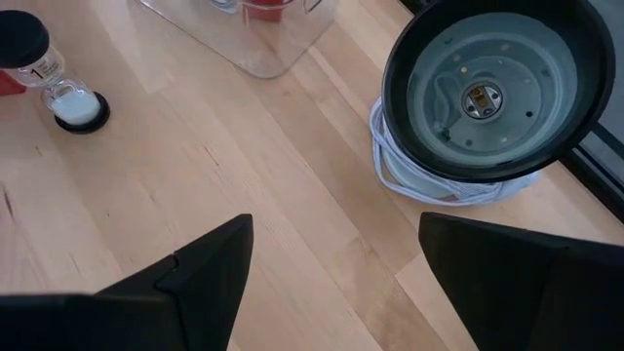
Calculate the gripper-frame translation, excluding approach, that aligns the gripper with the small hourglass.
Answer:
20.6cm to the left, 5.5cm up.
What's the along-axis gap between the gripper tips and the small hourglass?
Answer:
About 13.6cm.
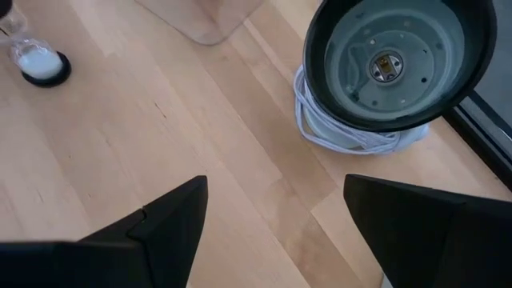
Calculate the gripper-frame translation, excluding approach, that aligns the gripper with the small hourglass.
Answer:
23.4cm to the left, 3.9cm up.
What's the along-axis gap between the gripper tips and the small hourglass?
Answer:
About 18.6cm.
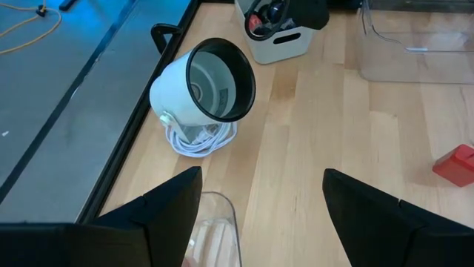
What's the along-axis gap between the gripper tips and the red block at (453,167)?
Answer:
About 21.4cm.
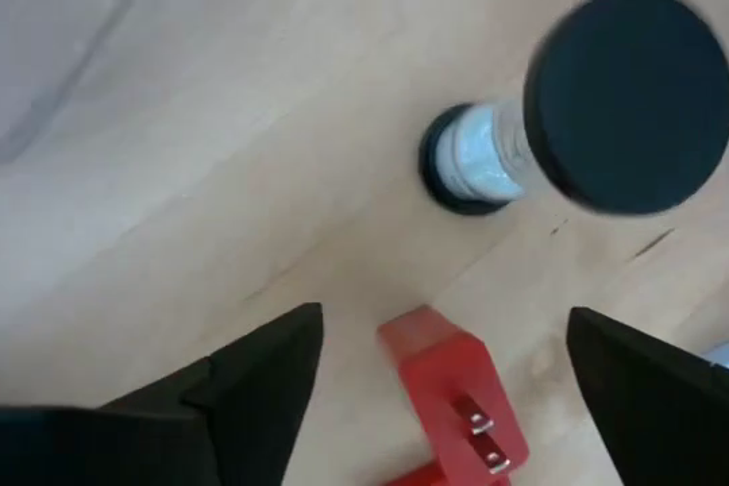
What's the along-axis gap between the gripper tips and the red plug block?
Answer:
About 1.3cm.
